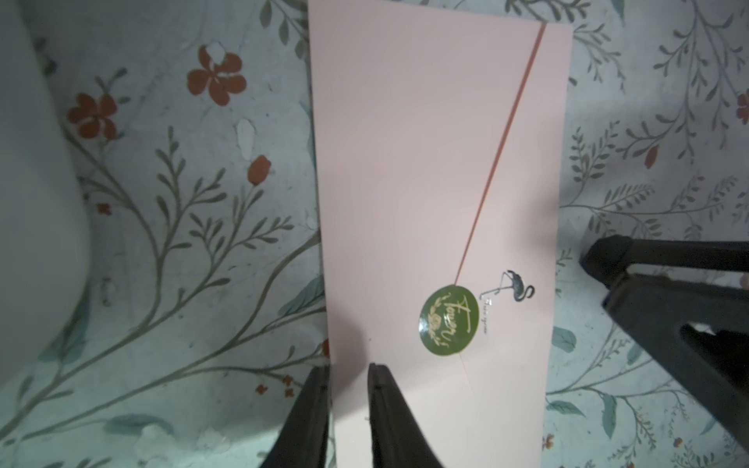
<question>Is the pink envelope located at (441,88) left or right of the gripper, and by how much?
A. 31 mm to the left
B. 31 mm to the right</question>
<answer>B.</answer>
<question>Along the gripper's pointing direction, would the pink envelope located at (441,88) lie beyond a 80 mm advance?
A. No
B. Yes</question>
<answer>A.</answer>
<question>Check: the round green-gold seal located at (448,319) lies to the left of the end effector?
A. No
B. Yes</question>
<answer>A.</answer>
<question>depth of the round green-gold seal located at (448,319)
A. 60 mm
B. 108 mm</question>
<answer>B.</answer>
<question>Which one, up or down in the camera frame, makes the tool point straight at the pink envelope located at (441,88)?
A. down
B. up</question>
<answer>B.</answer>
<question>Find how much the round green-gold seal located at (448,319) is above or below the end effector axis, per the wrist camera.</question>
<answer>9 mm up</answer>
